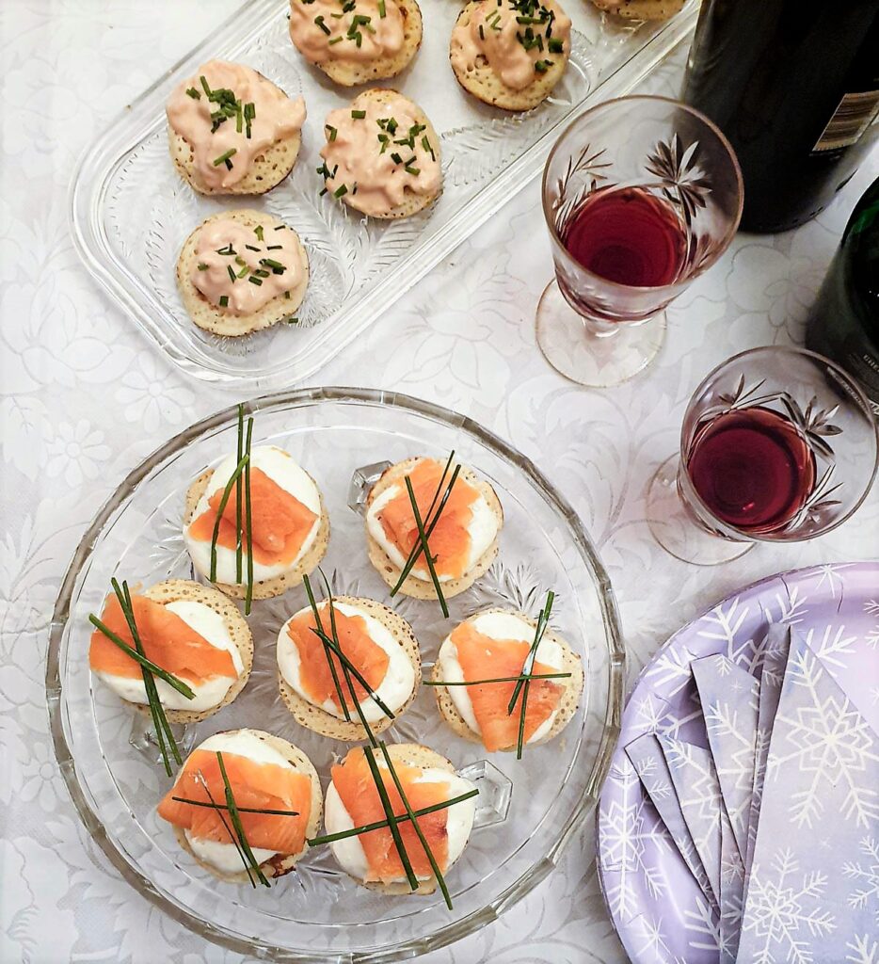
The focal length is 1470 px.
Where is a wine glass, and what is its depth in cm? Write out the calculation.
Pixel: (630, 232)
Edge pixels: (581, 382), (673, 102)
Size in the image = √((673 - 581)² + (382 - 102)²) = 295 px
Physical size ≈ 11.6 cm
Depth = focal length · physical size / size in the image = 1470 · 11.6 / 295 = 57.8 cm
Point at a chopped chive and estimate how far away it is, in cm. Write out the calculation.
Pixel: (247, 518)
Edge pixels: (247, 614), (249, 417)
Size in the image = √((249 - 247)² + (614 - 417)²) = 197 px
Physical size ≈ 7.4 cm
Depth = focal length · physical size / size in the image = 1470 · 7.4 / 197 = 55.2 cm
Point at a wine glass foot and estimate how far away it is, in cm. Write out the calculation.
Pixel: (594, 347)
Edge pixels: (536, 327), (652, 360)
Size in the image = √((652 - 536)² + (360 - 327)²) = 121 px
Physical size ≈ 5.0 cm
Depth = focal length · physical size / size in the image = 1470 · 5.0 / 121 = 60.7 cm
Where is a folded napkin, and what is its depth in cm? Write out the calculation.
Pixel: (668, 804)
Edge pixels: (637, 738), (718, 908)
Size in the image = √((718 - 637)² + (908 - 738)²) = 188 px
Physical size ≈ 7.2 cm
Depth = focal length · physical size / size in the image = 1470 · 7.2 / 188 = 56.3 cm
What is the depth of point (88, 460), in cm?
61.8
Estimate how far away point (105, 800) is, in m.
0.571
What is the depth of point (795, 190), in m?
0.575
